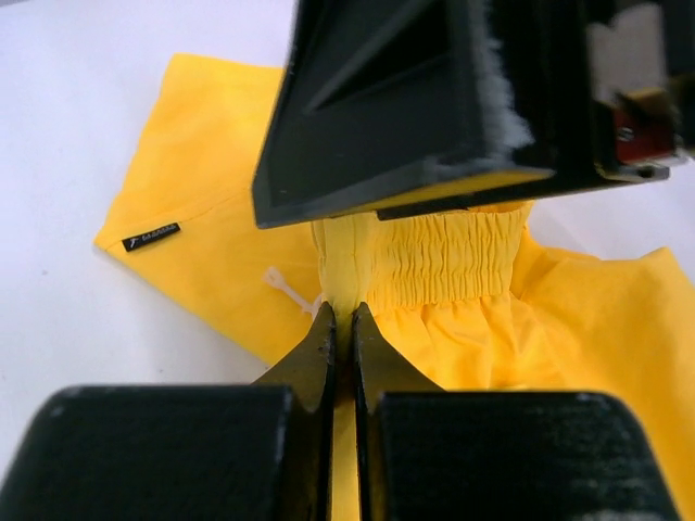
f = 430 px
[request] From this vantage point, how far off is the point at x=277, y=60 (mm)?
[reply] 419 mm
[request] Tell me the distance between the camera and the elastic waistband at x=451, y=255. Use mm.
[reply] 225 mm
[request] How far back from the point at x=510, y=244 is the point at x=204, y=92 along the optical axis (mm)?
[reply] 156 mm
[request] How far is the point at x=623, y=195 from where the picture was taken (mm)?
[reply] 364 mm
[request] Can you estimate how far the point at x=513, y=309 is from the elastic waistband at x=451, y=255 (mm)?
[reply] 81 mm
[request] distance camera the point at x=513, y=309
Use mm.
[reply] 275 mm
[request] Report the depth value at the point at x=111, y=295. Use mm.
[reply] 303 mm
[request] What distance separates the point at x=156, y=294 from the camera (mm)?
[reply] 305 mm
